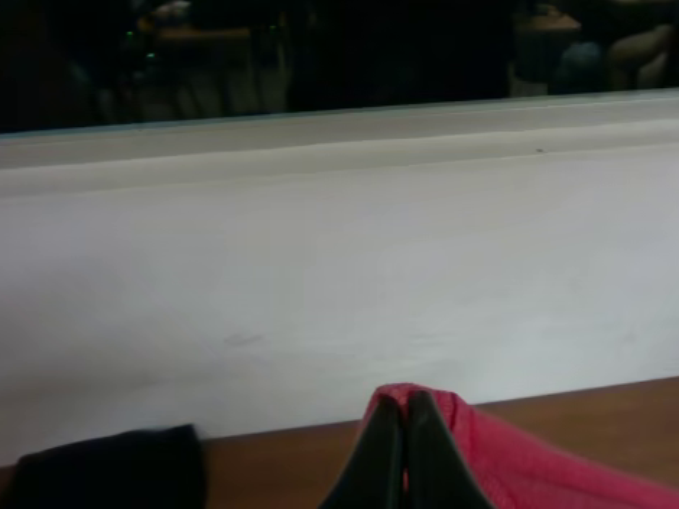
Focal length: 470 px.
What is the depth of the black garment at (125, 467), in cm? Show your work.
Real size ~ 21.6 cm
Edges: (16, 467), (202, 467)
Size in the image = 202 - 16 = 186 px
Distance = focal length * real size / size in the image = 470 * 21.6 / 186 = 54.6 cm
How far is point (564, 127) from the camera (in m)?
0.40
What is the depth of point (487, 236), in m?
0.45
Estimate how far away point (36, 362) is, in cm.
47.2
